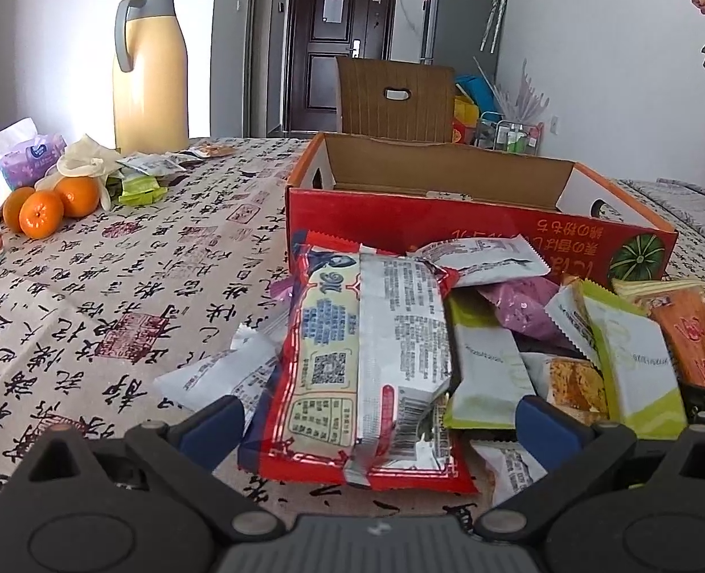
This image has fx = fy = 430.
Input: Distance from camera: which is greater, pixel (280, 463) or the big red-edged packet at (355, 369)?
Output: The big red-edged packet at (355, 369).
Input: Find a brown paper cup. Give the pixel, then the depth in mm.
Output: I'd need a view that shows the brown paper cup, and this one doesn't.
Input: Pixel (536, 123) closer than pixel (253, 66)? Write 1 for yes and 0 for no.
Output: 1
